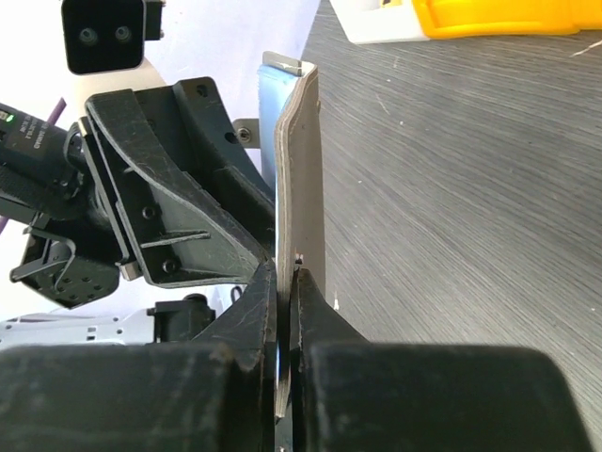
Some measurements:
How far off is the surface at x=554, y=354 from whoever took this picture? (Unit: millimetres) Looks like 221 millimetres.
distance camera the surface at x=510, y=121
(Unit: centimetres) It's roughly 26.8 centimetres from the lens.
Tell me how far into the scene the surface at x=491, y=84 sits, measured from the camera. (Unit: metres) Estimated at 0.286 metres.
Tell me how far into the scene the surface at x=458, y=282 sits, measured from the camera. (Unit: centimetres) 28.5 centimetres or so.
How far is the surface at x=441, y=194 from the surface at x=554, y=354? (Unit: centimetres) Around 13.5 centimetres, point to point.
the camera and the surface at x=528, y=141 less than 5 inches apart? No
